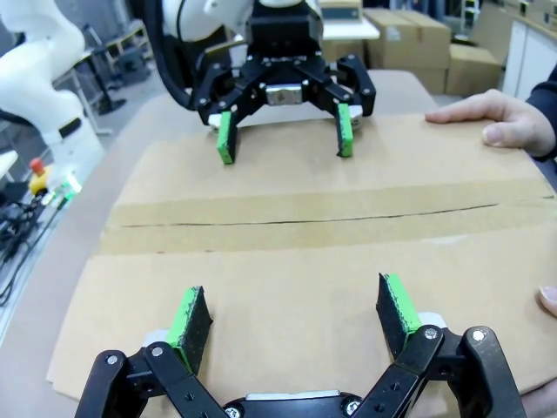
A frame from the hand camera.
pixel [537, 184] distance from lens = 0.17 m
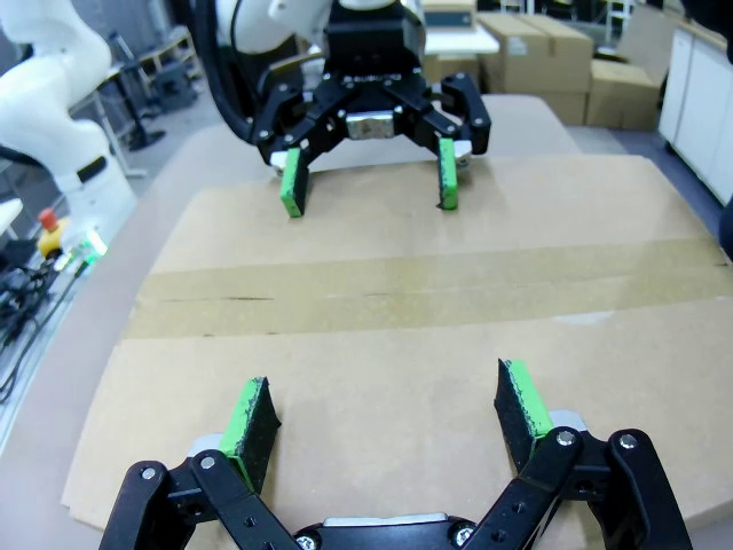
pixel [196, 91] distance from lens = 3.66 m
